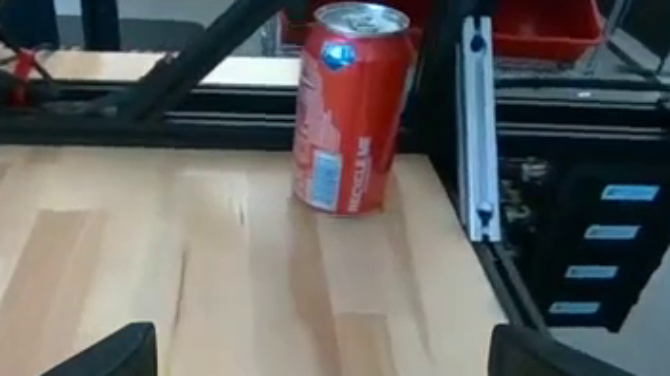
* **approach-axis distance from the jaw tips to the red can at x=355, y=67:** 253 mm
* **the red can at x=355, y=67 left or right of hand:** right
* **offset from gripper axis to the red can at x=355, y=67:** 35 mm to the right, then 30 mm up
